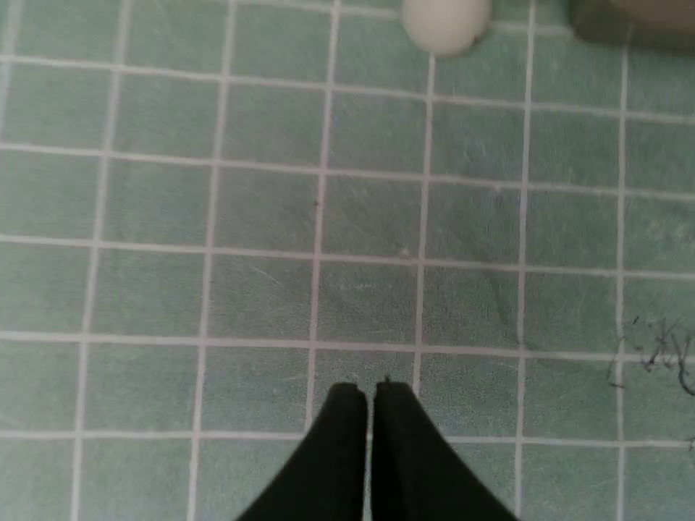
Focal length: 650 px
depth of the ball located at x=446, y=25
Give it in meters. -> 0.292 m.
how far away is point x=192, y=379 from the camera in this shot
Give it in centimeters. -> 28.1 cm.
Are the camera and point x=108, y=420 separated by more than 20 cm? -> Yes.
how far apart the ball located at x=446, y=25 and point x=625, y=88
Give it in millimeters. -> 100 mm.
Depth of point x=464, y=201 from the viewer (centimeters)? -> 30.5 cm.
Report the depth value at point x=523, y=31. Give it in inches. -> 12.6 in.
